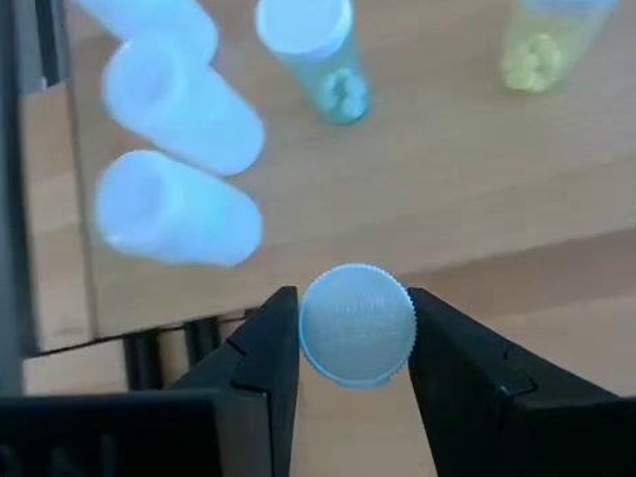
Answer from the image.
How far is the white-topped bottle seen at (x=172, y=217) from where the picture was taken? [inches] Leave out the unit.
4.9
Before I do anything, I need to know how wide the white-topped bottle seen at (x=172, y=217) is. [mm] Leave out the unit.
31
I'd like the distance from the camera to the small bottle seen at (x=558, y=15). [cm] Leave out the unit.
10.9
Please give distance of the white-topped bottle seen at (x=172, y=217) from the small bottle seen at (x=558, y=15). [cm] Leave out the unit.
11.5
